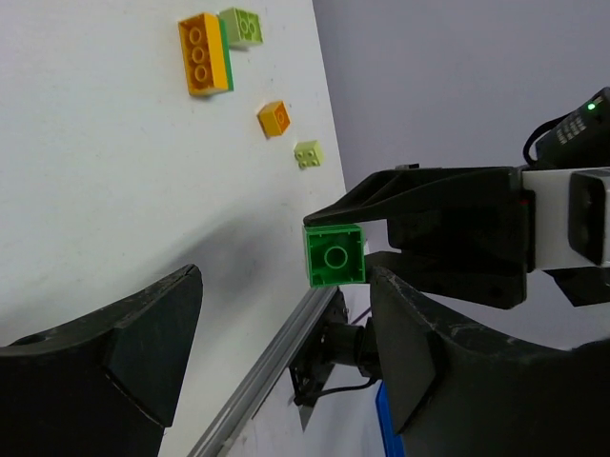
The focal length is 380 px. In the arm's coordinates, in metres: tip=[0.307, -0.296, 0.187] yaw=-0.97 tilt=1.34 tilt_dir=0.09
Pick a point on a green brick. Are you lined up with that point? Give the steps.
Green brick: pixel (334, 247)
Spot straight below the gripper: (32, 275)
Error right in the picture ≈ 0.062 m
Error up in the picture ≈ 0.016 m
Picture right, in the arm's axes = (cos(yaw), sin(yaw)) = (cos(-0.97), sin(-0.97)) = (0.565, -0.825)
Picture up, in the arm's axes = (-sin(yaw), cos(yaw)) = (0.825, 0.565)
Move = error right × picture right + error up × picture up = 0.062 × (0.565, -0.825) + 0.016 × (0.825, 0.565) = (0.048, -0.042) m
New position = tip + move = (0.307, -0.296) + (0.048, -0.042) = (0.355, -0.338) m
Length of the move = √(0.048² + (-0.042)²) = 0.064 m
Lined up (within 0.02 m)? 0.064 ≥ 0.02, so no
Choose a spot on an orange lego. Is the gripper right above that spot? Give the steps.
Orange lego: pixel (274, 118)
Spot straight below the gripper: (32, 275)
Error right in the picture ≈ 0.235 m
Error up in the picture ≈ 0.189 m
Picture right, in the arm's axes = (cos(yaw), sin(yaw)) = (cos(-0.97), sin(-0.97)) = (0.565, -0.825)
Picture up, in the arm's axes = (-sin(yaw), cos(yaw)) = (0.825, 0.565)
Move = error right × picture right + error up × picture up = 0.235 × (0.565, -0.825) + 0.189 × (0.825, 0.565) = (0.289, -0.087) m
New position = tip + move = (0.307, -0.296) + (0.289, -0.087) = (0.596, -0.383) m
Length of the move = √(0.289² + (-0.087)²) = 0.302 m
Lined up (within 0.02 m)? 0.302 ≥ 0.02, so no
